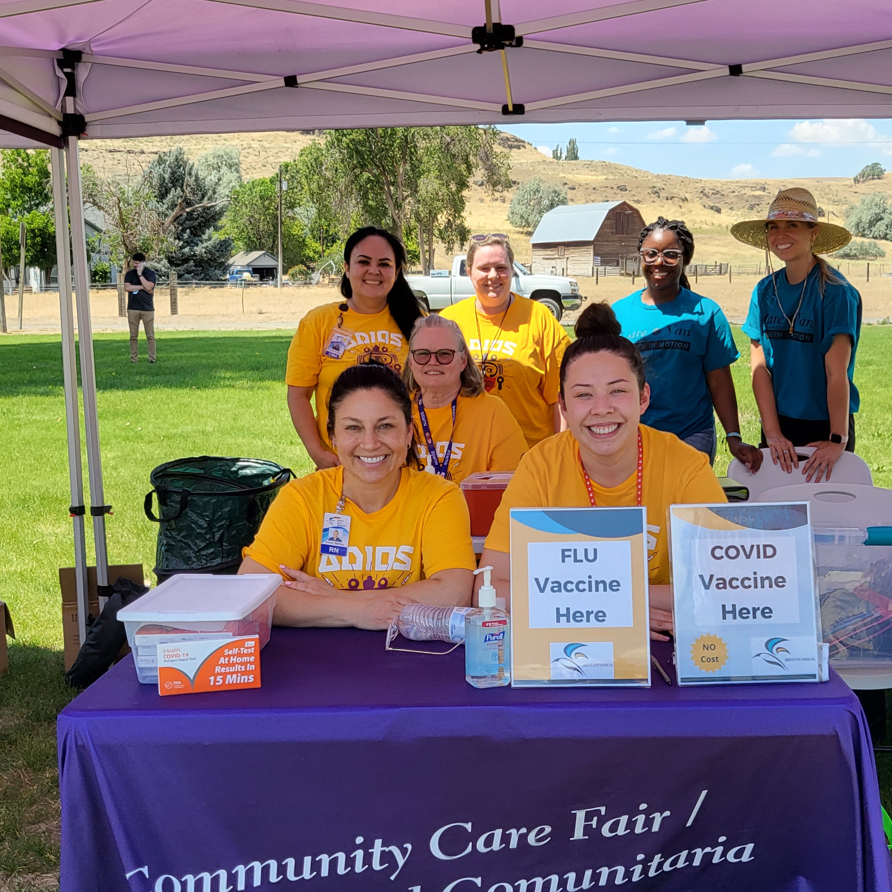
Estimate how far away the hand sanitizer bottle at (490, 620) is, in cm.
200.1
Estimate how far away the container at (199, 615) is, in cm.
214.0
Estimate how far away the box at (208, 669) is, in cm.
200.5
